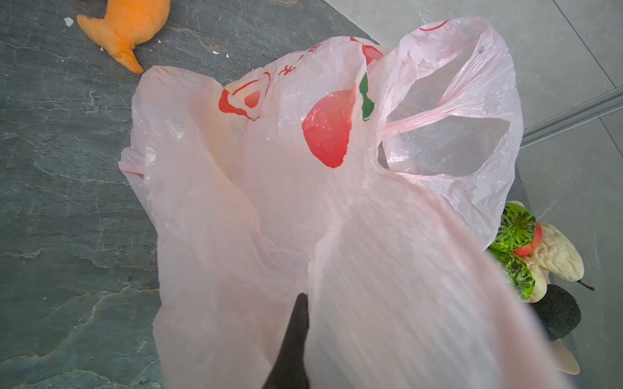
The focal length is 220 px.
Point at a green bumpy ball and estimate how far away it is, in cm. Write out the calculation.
Location: (518, 223)
Endpoints: (508, 251), (524, 208)
Span in pixels = √((524 - 508)² + (251 - 208)²) = 46 px
True span ≈ 6.2 cm
Distance = focal length × true span / span in pixels = 220 × 6.2 / 46 = 29.7 cm
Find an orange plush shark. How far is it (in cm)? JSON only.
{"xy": [133, 20], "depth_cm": 20.9}
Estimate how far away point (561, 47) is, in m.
0.490
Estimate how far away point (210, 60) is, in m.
0.270
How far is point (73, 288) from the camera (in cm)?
15.4
